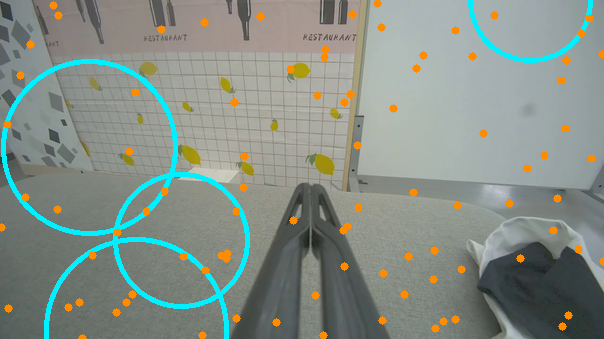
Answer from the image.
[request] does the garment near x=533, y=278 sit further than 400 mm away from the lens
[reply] Nope.
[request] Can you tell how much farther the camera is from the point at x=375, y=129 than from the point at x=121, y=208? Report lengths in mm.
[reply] 672 mm.
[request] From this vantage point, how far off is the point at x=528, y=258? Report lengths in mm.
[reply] 236 mm.
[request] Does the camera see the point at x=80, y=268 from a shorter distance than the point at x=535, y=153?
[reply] Yep.
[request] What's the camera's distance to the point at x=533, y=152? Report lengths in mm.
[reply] 1001 mm.
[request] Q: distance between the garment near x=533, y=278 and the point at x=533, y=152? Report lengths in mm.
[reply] 1158 mm.
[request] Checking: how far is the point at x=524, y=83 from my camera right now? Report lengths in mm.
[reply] 895 mm.
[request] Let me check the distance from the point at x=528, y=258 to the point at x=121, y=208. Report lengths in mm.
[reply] 573 mm.
